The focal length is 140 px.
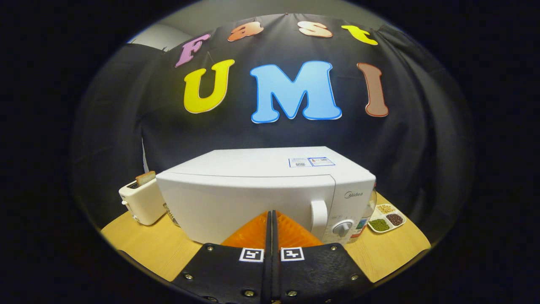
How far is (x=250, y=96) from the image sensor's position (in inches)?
20.31

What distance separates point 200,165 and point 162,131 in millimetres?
631

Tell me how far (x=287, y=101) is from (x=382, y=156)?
495 millimetres

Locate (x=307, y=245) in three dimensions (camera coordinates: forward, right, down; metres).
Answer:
(0.080, 0.025, 0.074)

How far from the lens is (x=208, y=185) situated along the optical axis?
0.558 feet

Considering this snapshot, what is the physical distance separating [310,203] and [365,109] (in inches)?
20.49

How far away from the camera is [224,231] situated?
20.4 centimetres

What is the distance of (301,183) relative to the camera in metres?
0.162

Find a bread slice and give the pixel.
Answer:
[146, 178]

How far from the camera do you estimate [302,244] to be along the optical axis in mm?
81

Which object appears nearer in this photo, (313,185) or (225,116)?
(313,185)

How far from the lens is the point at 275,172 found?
0.200 metres

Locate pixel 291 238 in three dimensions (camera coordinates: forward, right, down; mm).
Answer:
(91, 14, 73)

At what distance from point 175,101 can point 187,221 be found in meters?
0.704

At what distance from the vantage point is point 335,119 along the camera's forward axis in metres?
0.479

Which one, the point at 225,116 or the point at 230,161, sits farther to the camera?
the point at 225,116

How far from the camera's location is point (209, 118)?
1.825 ft

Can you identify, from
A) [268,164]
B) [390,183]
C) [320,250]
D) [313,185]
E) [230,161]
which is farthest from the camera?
[390,183]
